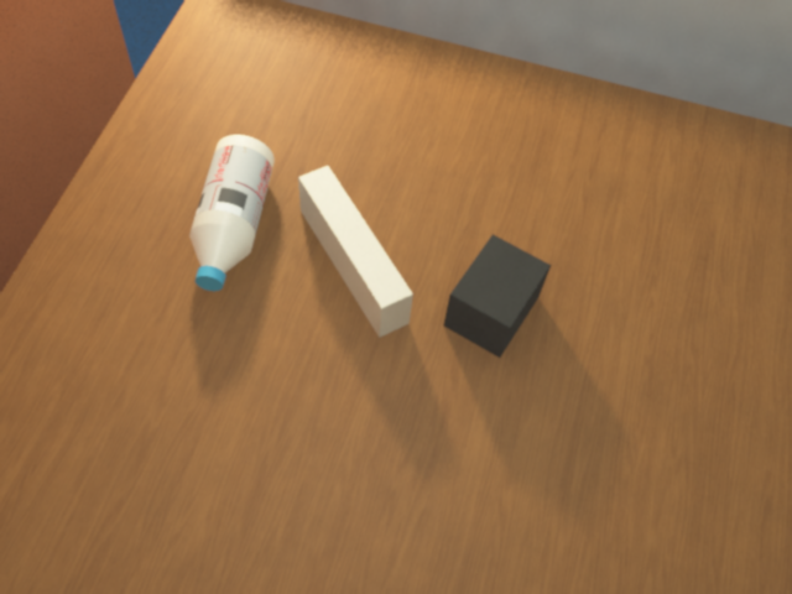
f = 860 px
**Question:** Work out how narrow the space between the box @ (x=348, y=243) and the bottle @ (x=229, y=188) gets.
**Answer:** 38 millimeters

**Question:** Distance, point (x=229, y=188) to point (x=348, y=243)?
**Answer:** 146 millimeters

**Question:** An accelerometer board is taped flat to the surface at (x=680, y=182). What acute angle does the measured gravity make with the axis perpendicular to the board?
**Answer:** 0°

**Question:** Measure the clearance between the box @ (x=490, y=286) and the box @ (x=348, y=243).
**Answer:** 38 millimeters

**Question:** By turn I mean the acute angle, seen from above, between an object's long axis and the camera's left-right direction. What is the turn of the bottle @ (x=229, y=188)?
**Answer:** 83°

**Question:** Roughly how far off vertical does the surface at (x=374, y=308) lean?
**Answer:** 1°

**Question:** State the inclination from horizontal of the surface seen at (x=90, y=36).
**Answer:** 90°

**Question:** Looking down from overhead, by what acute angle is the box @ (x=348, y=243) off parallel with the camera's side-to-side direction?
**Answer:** 60°

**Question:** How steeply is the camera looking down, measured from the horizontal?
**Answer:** 59°

